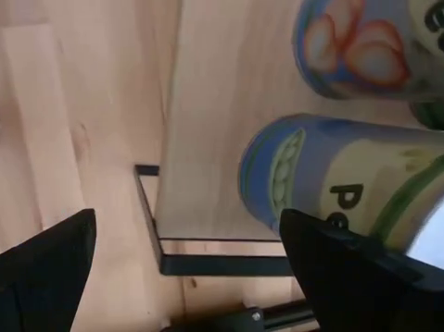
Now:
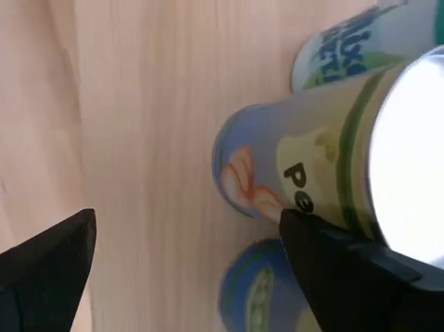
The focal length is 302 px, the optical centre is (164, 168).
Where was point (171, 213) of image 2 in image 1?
[266, 60]
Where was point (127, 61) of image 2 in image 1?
out of view
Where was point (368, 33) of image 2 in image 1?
out of view
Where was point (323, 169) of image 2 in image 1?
moved
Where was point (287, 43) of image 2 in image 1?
out of view
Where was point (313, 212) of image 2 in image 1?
on the gripper
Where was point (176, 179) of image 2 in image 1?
[279, 23]
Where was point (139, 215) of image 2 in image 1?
[234, 55]
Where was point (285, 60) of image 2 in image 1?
out of view
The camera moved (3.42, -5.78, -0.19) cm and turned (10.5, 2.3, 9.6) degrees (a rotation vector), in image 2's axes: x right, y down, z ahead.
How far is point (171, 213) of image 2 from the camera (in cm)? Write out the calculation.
Match in image 1: (266, 60)
Lens distortion: small
With the camera's turn undone = (266, 60) rotated by (-10.5, -2.3, -9.6) degrees = (234, 107)
Parallax in y = 107 − 213 = -106 px
Pixels from centre = 107 − 168 = -61 px
Depth = (focal length × move down − pixels from centre × move ahead) / parallax = (302 × (-5.78) − (-61) × (-0.19)) / (-106) = (-1745.56 − 11.59) / (-106) = -1757.15 / (-106) = 16.6 cm
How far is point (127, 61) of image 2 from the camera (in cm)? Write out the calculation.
Match in image 1: out of view, so can't triangulate
Depth by eye ≈ 15.5 cm
